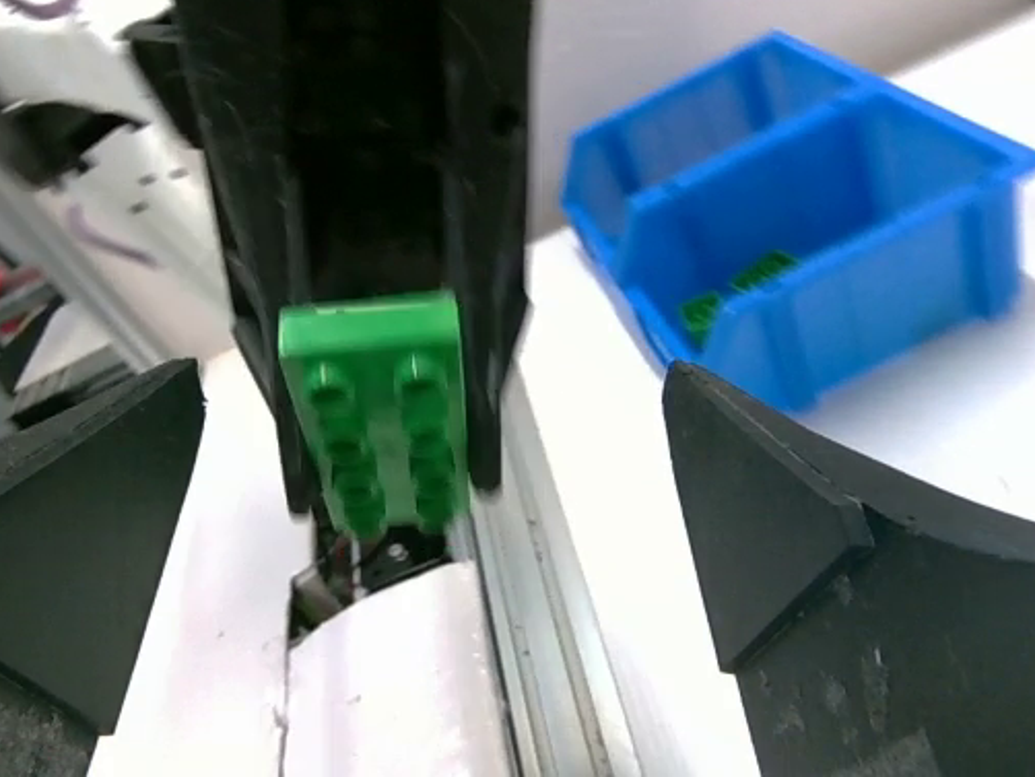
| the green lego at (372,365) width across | 3 cm |
